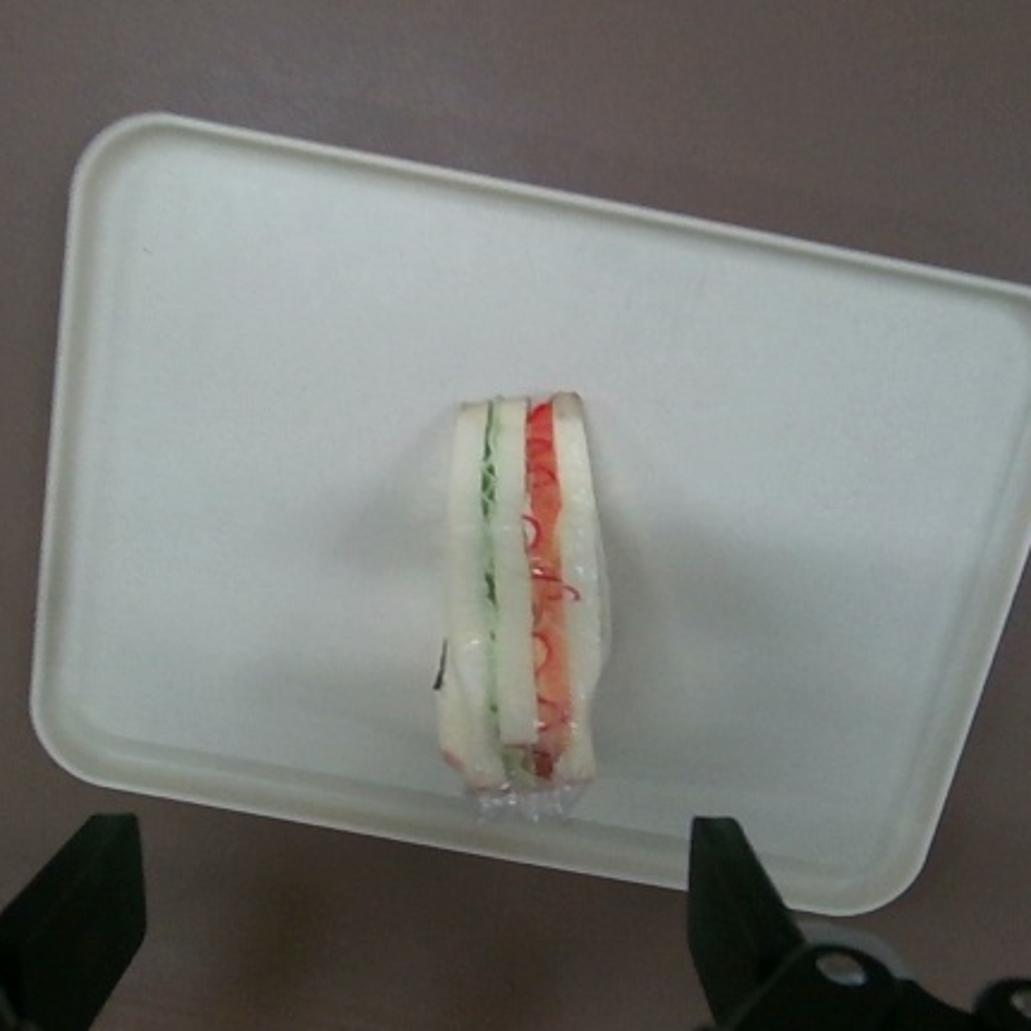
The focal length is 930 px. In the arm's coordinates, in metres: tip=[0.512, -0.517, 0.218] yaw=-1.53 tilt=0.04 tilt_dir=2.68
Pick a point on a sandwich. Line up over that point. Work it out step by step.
Sandwich: pixel (525, 596)
Where the gripper would land: (461, 602)
Error right in the picture ≈ 0.021 m
Error up in the picture ≈ 0.002 m
Picture right, in the arm's axes = (cos(yaw), sin(yaw)) = (cos(-1.53), sin(-1.53)) = (0.041, -0.999)
Picture up, in the arm's axes = (-sin(yaw), cos(yaw)) = (0.999, 0.041)
Move = error right * picture right + error up * picture up = 0.021 * (0.041, -0.999) + 0.002 * (0.999, 0.041) = (0.003, -0.021) m
New position = tip + move = (0.512, -0.517) + (0.003, -0.021) = (0.515, -0.538) m
Length of the move = sqrt(0.003^2 + (-0.021)^2) = 0.021 m
Lined up before moving (within 0.02 m)? 0.021 >= 0.02, so no
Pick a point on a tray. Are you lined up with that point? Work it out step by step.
Tray: pixel (221, 328)
Where the gripper would land: (461, 602)
Error right in the picture ≈ -0.092 m
Error up in the picture ≈ 0.090 m
Picture right, in the arm's axes = (cos(yaw), sin(yaw)) = (cos(-1.53), sin(-1.53)) = (0.041, -0.999)
Picture up, in the arm's axes = (-sin(yaw), cos(yaw)) = (0.999, 0.041)
Move = error right * picture right + error up * picture up = -0.092 * (0.041, -0.999) + 0.090 * (0.999, 0.041) = (0.086, 0.096) m
New position = tip + move = (0.512, -0.517) + (0.086, 0.096) = (0.598, -0.421) m
Length of the move = sqrt(0.086^2 + 0.096^2) = 0.129 m
Lined up (within 0.02 m)? 0.129 >= 0.02, so no
